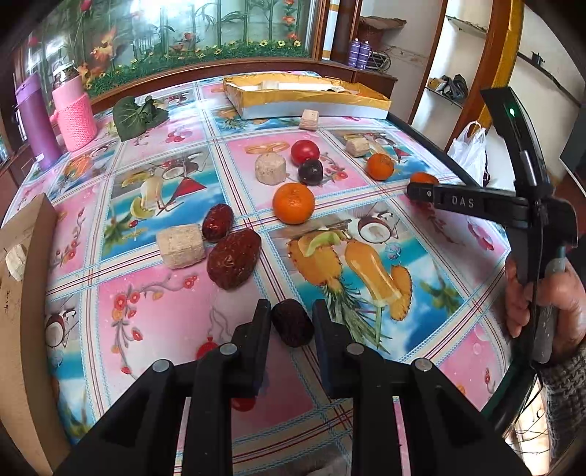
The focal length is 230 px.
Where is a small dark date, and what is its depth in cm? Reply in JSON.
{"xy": [292, 327], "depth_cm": 11.5}
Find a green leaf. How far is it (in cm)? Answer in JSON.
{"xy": [137, 115], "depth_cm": 25.7}
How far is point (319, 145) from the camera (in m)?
0.26
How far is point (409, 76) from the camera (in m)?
1.07
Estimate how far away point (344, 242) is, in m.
0.17
